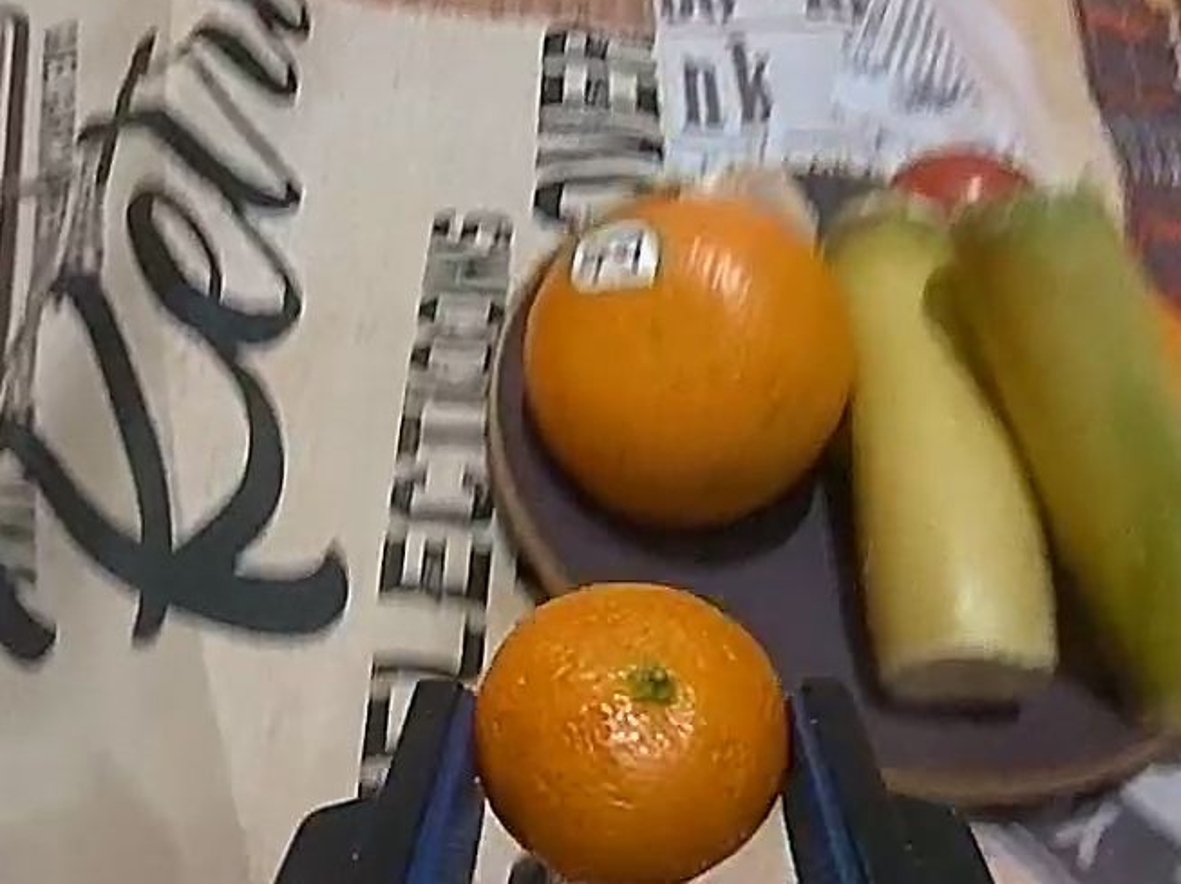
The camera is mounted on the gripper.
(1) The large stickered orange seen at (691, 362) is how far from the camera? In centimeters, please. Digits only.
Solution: 20.9
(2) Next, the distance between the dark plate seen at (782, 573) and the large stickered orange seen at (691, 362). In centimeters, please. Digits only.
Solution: 5.8
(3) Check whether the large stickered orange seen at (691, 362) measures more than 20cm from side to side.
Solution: No
